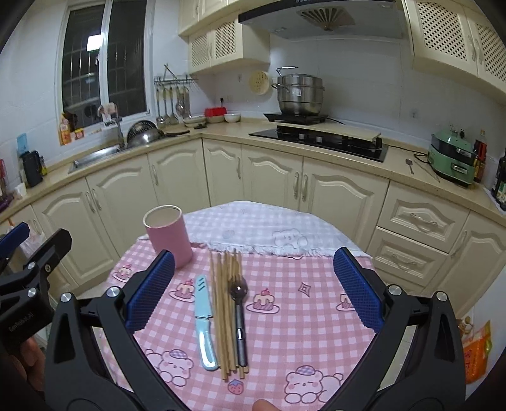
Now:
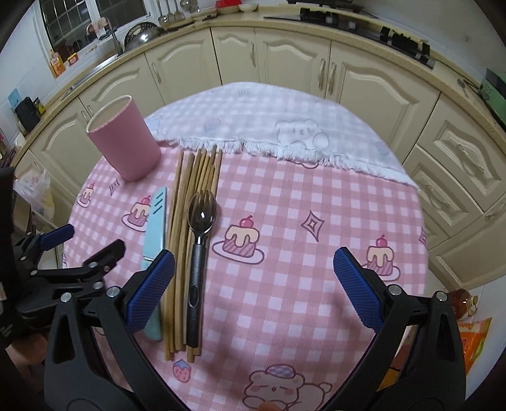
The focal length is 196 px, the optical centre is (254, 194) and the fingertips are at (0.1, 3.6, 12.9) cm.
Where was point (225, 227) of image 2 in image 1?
[252, 296]
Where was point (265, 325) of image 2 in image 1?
[288, 345]
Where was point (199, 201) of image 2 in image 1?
[234, 281]
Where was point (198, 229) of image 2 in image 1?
[237, 296]
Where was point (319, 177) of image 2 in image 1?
[304, 263]
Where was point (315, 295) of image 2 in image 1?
[314, 324]
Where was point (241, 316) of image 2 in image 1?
[272, 343]
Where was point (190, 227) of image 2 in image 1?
[231, 297]
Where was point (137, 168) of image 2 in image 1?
[179, 260]
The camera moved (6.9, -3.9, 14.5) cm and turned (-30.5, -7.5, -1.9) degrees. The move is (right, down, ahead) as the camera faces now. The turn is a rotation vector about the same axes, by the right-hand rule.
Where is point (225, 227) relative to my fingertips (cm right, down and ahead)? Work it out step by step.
In image 1: (252, 296)
Lens distortion: large, but it mostly cancels out here
With the camera's turn undone = (252, 296) rotated by (30.5, 7.5, 1.9) degrees = (276, 184)
Disparity in x = 276 - 225 = 51 px
Pixels from centre = 276 - 254 = 22 px
Depth = (focal length * move right - pixels from centre * move ahead) / disparity = (196 * 6.9 - 22 * 14.5) / 51 = (1352.4 - 319) / 51 = 1033.4 / 51 = 20.3 cm
Right of the camera = (x - centre x) * depth / focal length = (225 - 254) * 20.3 / 196 = -3.0 cm
Down from the camera = (y - centre y) * depth / focal length = (227 - 194) * 20.3 / 196 = 3.4 cm
Offset = (right, down, depth) - fingertips = (-3.0, 3.4, 20.3) - (0.1, 3.6, 12.9) = (-3.1, -0.2, 7.4) cm
Between the fingers? no
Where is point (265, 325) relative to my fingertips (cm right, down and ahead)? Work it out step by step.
In image 1: (288, 345)
Lens distortion: too large to triangulate
Depth ≈ 15.1 cm
Right of the camera ≈ 1.0 cm
Down from the camera ≈ 12.1 cm
Offset = (right, down, depth) - fingertips = (1.0, 12.1, 15.1) - (0.1, 3.6, 12.9) = (0.9, 8.5, 2.2) cm
Between the fingers? no
